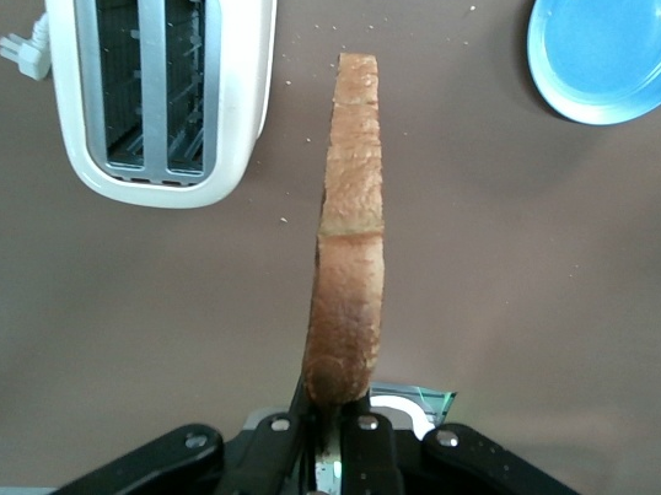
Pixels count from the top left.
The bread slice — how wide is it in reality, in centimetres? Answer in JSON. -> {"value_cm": 1.7}
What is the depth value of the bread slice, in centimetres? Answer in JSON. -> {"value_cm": 11.7}
